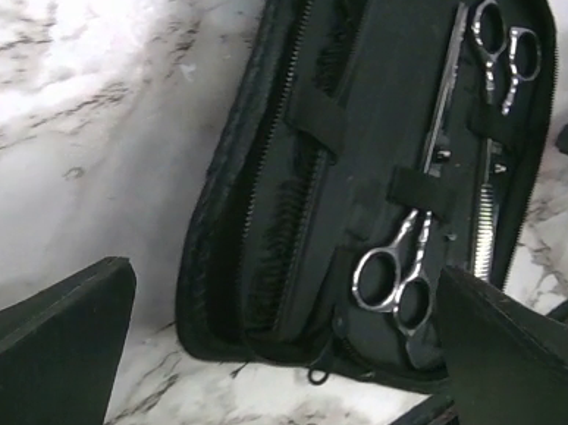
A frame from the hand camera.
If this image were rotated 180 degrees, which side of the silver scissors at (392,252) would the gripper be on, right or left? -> right
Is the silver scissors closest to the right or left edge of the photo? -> right
